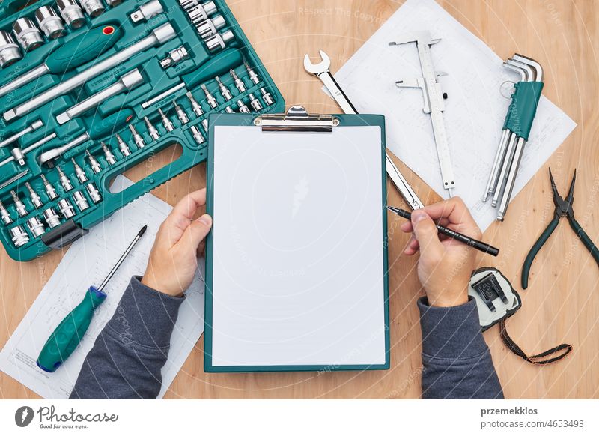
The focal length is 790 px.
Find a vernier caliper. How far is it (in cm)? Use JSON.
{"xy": [430, 100], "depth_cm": 102.8}
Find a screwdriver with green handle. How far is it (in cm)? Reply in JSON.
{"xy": [77, 320], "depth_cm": 98.6}
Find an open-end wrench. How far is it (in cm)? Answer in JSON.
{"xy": [350, 109], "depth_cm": 102.3}
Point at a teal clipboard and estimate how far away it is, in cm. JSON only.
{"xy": [282, 126], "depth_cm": 97.3}
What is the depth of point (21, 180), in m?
0.98
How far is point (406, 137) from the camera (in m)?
1.03
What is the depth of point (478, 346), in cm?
96.4
